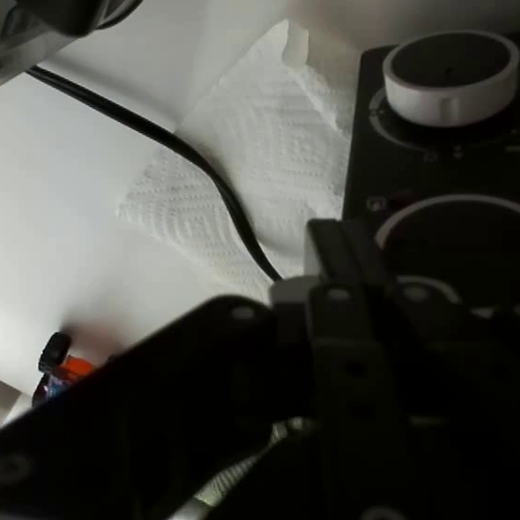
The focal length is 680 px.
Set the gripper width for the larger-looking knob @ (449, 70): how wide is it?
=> 40 millimeters
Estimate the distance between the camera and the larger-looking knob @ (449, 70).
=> 218 millimeters
